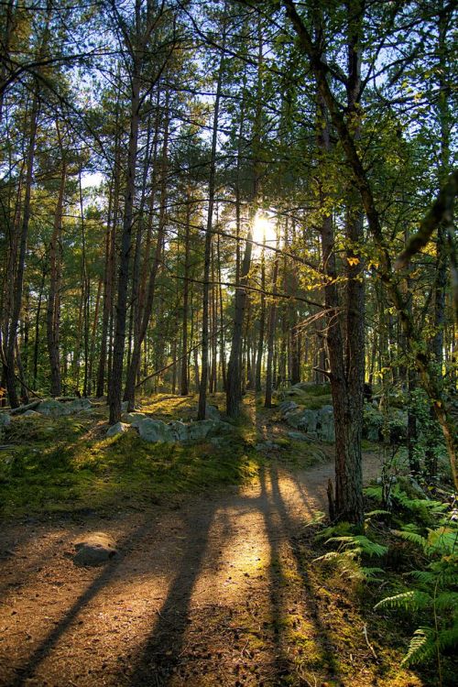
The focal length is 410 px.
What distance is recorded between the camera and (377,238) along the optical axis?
2350 millimetres

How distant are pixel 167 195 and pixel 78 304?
14.6 meters

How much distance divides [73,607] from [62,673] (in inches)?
35.7

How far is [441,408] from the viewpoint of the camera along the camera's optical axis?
8.05ft

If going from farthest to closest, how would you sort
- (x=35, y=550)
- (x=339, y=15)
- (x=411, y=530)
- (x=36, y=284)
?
(x=36, y=284)
(x=411, y=530)
(x=35, y=550)
(x=339, y=15)

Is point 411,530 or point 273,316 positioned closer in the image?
point 411,530

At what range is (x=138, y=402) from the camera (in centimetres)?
1570

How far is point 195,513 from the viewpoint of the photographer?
263 inches

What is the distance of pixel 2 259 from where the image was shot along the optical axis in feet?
54.8

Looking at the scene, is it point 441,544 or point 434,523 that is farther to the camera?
point 434,523

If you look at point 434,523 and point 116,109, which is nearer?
point 434,523

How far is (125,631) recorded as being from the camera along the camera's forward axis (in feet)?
10.4

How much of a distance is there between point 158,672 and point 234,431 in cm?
923

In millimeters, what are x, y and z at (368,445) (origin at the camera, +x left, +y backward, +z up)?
(-4770, -13875, -3487)

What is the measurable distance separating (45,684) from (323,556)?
9.77 ft

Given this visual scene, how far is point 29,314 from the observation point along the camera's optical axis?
24.7 meters

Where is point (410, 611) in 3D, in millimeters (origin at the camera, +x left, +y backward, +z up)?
(-1589, -3551, -2341)

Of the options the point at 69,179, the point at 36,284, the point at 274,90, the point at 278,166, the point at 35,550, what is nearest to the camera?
the point at 274,90

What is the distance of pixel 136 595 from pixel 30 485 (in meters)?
3.35

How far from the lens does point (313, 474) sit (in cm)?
1011

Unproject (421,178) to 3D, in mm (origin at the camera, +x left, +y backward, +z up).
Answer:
(-2041, -4301, 1750)

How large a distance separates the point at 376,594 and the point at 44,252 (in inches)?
858

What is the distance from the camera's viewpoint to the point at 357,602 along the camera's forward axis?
368cm
